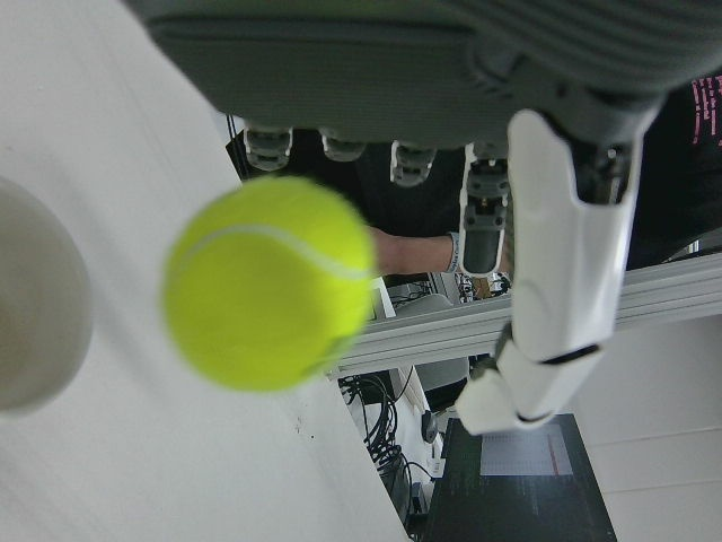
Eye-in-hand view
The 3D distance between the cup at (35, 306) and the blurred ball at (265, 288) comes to 7.0 in.
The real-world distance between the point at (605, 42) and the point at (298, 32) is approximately 1.6 in.
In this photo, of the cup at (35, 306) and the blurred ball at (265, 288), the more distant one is the cup.
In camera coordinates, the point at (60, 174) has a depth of 13.8 in.
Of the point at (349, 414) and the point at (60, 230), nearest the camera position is the point at (60, 230).
